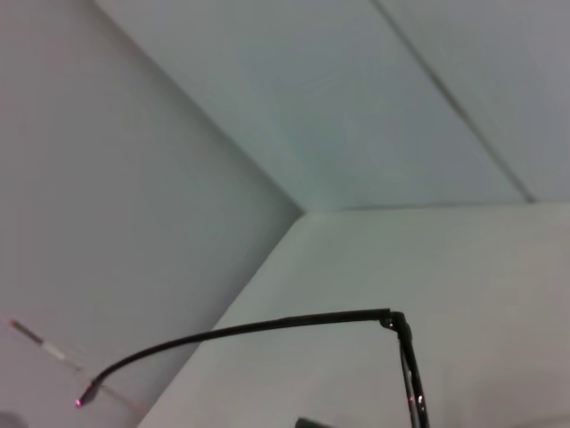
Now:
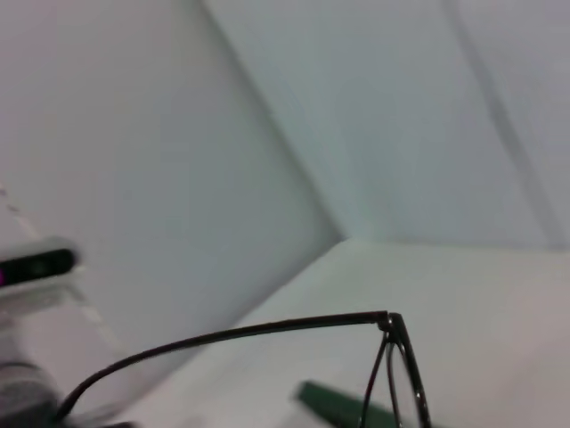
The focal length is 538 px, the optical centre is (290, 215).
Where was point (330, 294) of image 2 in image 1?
[303, 279]
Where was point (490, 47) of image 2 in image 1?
out of view
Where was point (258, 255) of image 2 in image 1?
[219, 250]
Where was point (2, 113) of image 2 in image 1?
out of view
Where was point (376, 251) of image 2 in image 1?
[339, 220]
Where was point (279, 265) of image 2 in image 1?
[243, 254]
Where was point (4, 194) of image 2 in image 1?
out of view
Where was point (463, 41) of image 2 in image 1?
out of view
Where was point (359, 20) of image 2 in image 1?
out of view
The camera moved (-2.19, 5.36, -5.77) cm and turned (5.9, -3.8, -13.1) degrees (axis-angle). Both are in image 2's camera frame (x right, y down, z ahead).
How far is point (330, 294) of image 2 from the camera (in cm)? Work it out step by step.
In image 1: (303, 279)
Lens distortion: small
Corrected for the turn = (303, 279) rotated by (-5.9, 3.8, 13.1) degrees = (317, 341)
Parallax in y = 341 - 294 = 47 px
Pixels from centre = 341 - 215 = 126 px
Depth = (focal length * move down - pixels from centre * move ahead) / parallax = (538 * 5.36 - 126 * (-5.77)) / 47 = (2883.68 - (-727.02)) / 47 = 3610.7 / 47 = 76.8 cm
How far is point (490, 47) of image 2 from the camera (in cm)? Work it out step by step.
In image 1: out of view, so can't triangulate
Depth by eye ≈ 46.2 cm
